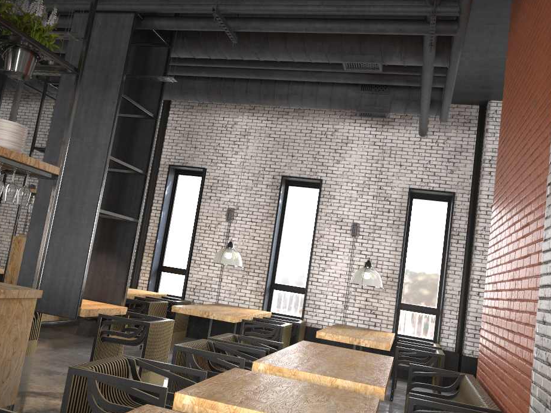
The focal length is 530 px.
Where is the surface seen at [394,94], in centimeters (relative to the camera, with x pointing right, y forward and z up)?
(187, 832, 176)

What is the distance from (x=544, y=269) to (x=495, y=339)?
71.9 inches

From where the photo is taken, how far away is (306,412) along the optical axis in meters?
2.76

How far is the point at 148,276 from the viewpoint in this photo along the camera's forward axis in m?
10.7

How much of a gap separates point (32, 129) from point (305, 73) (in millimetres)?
7085

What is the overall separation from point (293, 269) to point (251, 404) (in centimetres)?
757

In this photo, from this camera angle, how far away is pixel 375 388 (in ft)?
12.5

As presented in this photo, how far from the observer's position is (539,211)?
11.6ft

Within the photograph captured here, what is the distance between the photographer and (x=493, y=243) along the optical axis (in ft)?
17.9

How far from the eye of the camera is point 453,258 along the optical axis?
9.32m

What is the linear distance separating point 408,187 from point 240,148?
132 inches

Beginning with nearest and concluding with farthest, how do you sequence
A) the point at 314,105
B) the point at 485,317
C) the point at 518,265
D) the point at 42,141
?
the point at 518,265 → the point at 485,317 → the point at 314,105 → the point at 42,141

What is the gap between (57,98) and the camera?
6272 mm

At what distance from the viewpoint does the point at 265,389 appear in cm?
316

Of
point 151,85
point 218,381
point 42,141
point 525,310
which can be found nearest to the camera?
point 218,381

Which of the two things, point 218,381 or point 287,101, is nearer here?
point 218,381

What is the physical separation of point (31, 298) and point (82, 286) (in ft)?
5.62

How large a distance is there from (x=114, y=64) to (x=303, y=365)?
4084 mm

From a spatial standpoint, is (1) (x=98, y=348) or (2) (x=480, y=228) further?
(2) (x=480, y=228)

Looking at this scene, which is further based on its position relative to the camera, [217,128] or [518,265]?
[217,128]

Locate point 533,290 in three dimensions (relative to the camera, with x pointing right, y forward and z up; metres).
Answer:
(1.68, 3.47, -0.55)

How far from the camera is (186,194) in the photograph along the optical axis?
11.1 metres

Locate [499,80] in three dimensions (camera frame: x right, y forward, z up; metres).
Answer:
(3.57, 8.46, 2.00)
